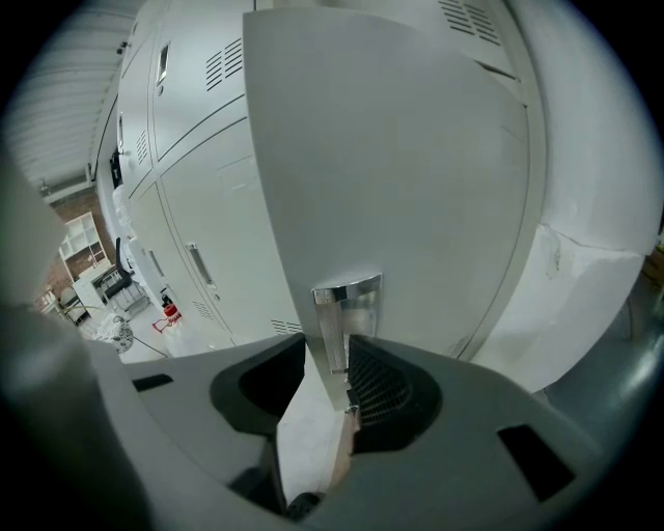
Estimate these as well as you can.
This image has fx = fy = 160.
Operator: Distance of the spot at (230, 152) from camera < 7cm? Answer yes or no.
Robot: No
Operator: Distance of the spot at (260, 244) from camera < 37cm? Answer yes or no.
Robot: Yes
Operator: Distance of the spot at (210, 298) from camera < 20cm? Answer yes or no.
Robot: No
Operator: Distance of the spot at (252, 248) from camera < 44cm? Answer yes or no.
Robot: Yes
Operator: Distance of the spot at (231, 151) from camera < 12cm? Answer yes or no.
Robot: No
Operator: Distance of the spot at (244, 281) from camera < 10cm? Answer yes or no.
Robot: No
